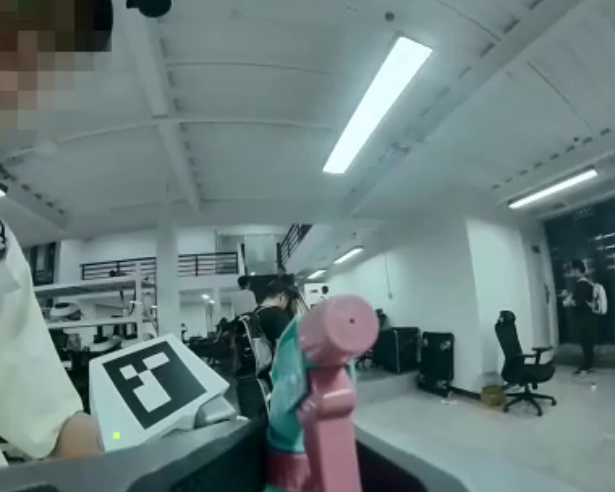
Next, the distance between the spot at pixel 327,347 and the spot at pixel 466,104. Measure in metres.
2.47 m
The spot at pixel 387,141 is less than 1 m from camera, true? Write 1 for yes and 0 for no.
0
Depth estimate for the spot at pixel 421,358, please. Measure in metres.
3.63 m
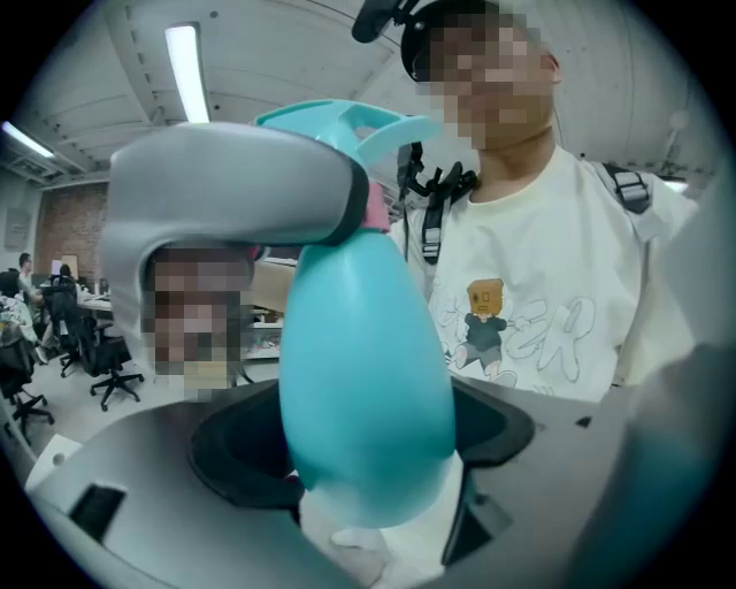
Next, the distance between the spot at pixel 438,265 and the spot at pixel 484,395. Measure in metres.
0.20 m
The bottle at 361,379 is less than 0.2 m from camera, true? Write 1 for yes and 0 for no.
1
Depth estimate for the spot at pixel 484,335, please. Measure in metres.
0.17 m
